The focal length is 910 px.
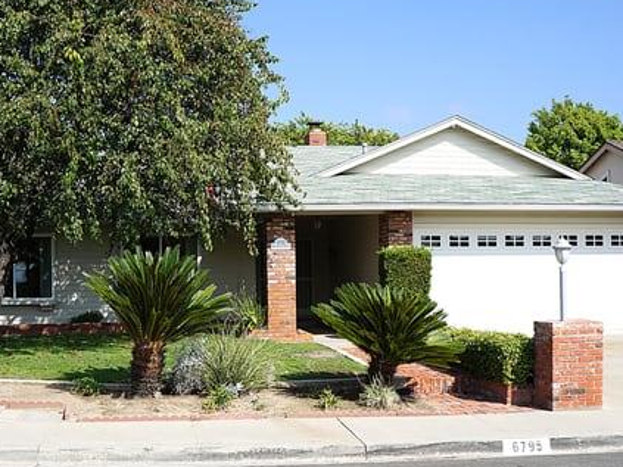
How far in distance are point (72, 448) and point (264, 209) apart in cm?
885

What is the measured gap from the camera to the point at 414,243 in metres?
19.0

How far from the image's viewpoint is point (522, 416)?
430 inches

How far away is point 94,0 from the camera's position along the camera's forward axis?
557 inches

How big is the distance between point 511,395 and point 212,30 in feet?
24.4

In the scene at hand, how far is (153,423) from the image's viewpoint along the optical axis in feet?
33.5

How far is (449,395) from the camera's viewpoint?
1228cm

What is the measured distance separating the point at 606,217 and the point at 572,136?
2888 centimetres

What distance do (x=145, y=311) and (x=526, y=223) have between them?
1078 cm

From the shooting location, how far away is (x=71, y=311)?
806 inches

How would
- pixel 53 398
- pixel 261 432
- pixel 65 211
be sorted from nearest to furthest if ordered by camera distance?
pixel 261 432 < pixel 53 398 < pixel 65 211

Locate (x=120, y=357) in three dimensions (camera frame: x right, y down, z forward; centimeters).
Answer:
(-310, 201, 1487)

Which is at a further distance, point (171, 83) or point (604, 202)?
point (604, 202)

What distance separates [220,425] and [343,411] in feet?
5.53

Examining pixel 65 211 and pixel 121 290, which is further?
pixel 65 211

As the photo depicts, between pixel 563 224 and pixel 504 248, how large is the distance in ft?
4.91

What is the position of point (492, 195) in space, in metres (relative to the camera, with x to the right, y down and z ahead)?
(3.90, -0.83, 19.36)

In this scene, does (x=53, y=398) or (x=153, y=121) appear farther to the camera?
(x=153, y=121)

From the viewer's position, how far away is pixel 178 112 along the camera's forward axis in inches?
543

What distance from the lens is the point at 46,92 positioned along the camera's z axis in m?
13.3

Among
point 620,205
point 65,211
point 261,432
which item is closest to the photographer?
point 261,432

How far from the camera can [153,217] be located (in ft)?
48.0

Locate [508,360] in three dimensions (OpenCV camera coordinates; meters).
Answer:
(2.56, 1.64, 11.61)
